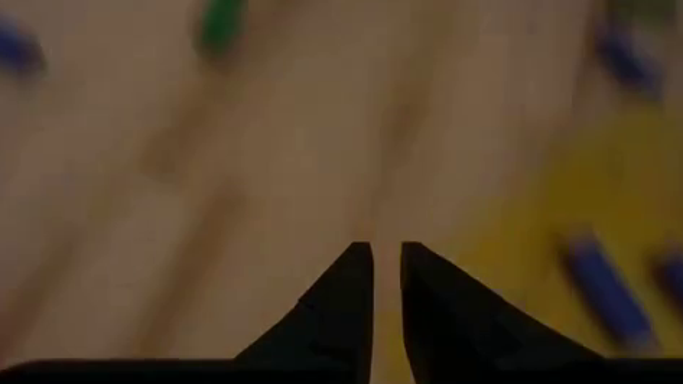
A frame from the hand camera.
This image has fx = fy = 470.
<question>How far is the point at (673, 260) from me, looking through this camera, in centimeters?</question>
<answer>Maybe 32.9 cm.</answer>
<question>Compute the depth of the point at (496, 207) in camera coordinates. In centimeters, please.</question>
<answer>Roughly 33.9 cm from the viewpoint.</answer>
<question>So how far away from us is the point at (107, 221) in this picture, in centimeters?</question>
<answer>It's about 28.0 cm away.</answer>
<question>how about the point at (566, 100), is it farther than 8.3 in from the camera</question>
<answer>yes</answer>
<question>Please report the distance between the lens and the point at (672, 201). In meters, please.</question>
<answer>Roughly 0.375 m.</answer>
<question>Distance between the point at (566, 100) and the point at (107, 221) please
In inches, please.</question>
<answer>approx 14.7 in</answer>
